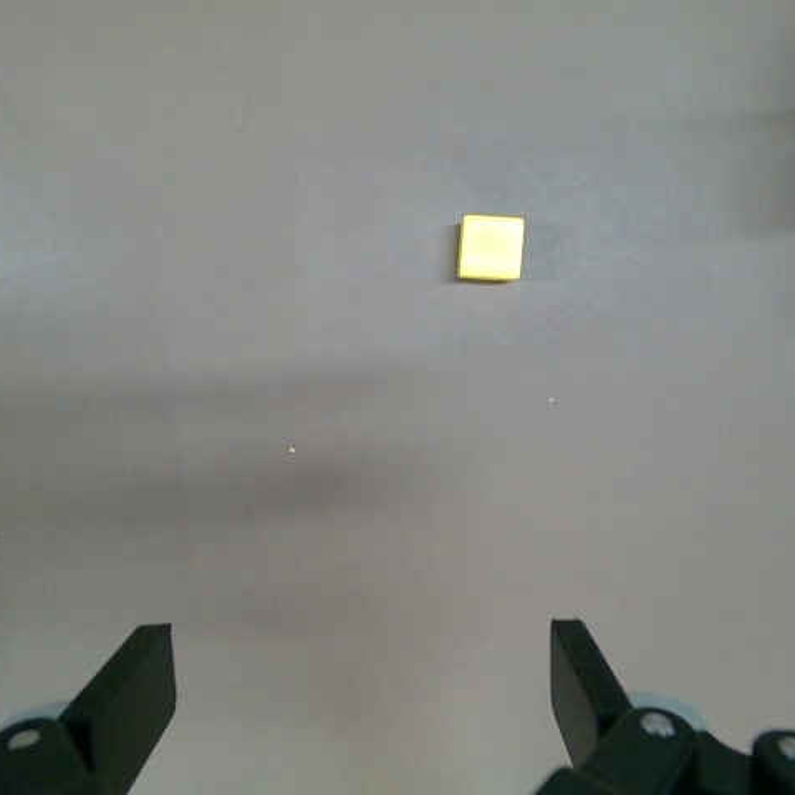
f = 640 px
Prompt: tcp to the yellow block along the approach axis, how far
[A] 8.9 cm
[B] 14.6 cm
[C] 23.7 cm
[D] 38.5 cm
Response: [D]

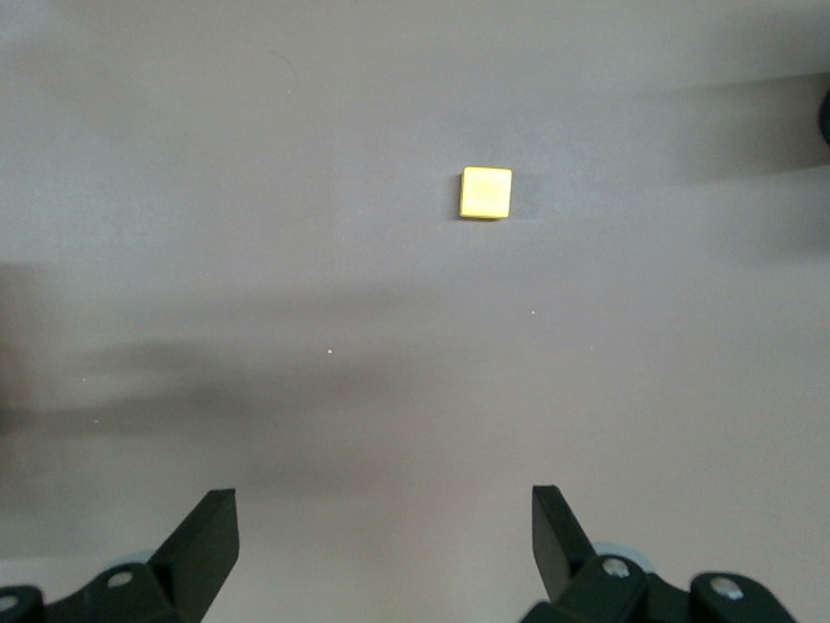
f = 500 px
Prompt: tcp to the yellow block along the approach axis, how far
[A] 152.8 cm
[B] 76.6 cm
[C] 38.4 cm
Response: [C]

